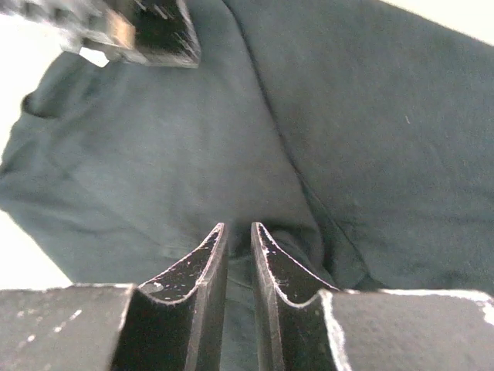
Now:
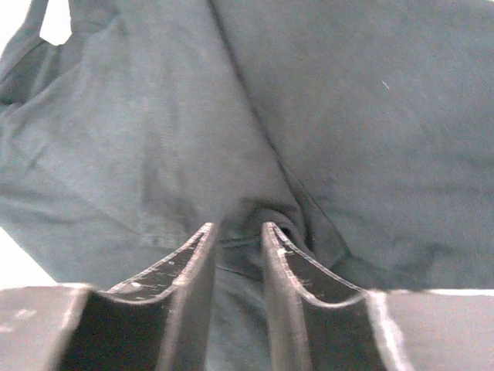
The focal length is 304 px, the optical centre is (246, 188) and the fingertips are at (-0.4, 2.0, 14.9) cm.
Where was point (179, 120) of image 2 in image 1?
[208, 140]
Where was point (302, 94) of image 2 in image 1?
[328, 124]
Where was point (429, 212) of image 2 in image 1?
[448, 242]
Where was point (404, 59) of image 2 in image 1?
[427, 98]
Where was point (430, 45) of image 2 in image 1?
[451, 88]
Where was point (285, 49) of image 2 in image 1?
[313, 82]
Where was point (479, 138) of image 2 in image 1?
out of view
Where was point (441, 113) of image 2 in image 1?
[460, 150]
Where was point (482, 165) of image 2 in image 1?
out of view
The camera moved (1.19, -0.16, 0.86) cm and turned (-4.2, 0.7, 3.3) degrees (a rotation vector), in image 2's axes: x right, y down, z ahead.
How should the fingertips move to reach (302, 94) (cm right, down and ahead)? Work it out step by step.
In image 1: (328, 124)
Lens distortion: small
With the camera's turn undone = (328, 124) rotated by (4.2, -0.7, -3.3) degrees = (321, 96)
Disparity in x = 321 - 302 = 19 px
Pixels from centre = 321 - 246 = 75 px
Depth = (focal length * move right - pixels from centre * move ahead) / disparity = (304 * 1.19 - 75 * 0.86) / 19 = (361.76 - 64.5) / 19 = 297.26 / 19 = 15.6 cm
Right of the camera = (x - centre x) * depth / focal length = (302 - 246) * 15.6 / 304 = 2.9 cm
Down from the camera = (y - centre y) * depth / focal length = (94 - 188) * 15.6 / 304 = -4.8 cm
Offset = (right, down, depth) - fingertips = (2.9, -4.8, 15.6) - (-0.4, 2.0, 14.9) = (3.3, -6.8, 0.7) cm
Would the fingertips close on that exact spot? no
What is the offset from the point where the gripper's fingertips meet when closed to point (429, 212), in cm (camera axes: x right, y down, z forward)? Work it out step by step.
In image 1: (448, 242)
Lens distortion: small
With the camera's turn undone = (448, 242) rotated by (4.2, -0.7, -3.3) degrees = (443, 208)
Disparity in x = 443 - 429 = 14 px
Pixels from centre = 443 - 246 = 197 px
Depth = (focal length * move right - pixels from centre * move ahead) / disparity = (304 * 1.19 - 197 * 0.86) / 14 = (361.76 - 169.42) / 14 = 192.34 / 14 = 13.7 cm
Right of the camera = (x - centre x) * depth / focal length = (429 - 246) * 13.7 / 304 = 8.2 cm
Down from the camera = (y - centre y) * depth / focal length = (212 - 188) * 13.7 / 304 = 1.1 cm
Offset = (right, down, depth) - fingertips = (8.2, 1.1, 13.7) - (-0.4, 2.0, 14.9) = (8.6, -0.9, -1.2) cm
Would the fingertips close on that exact spot? no
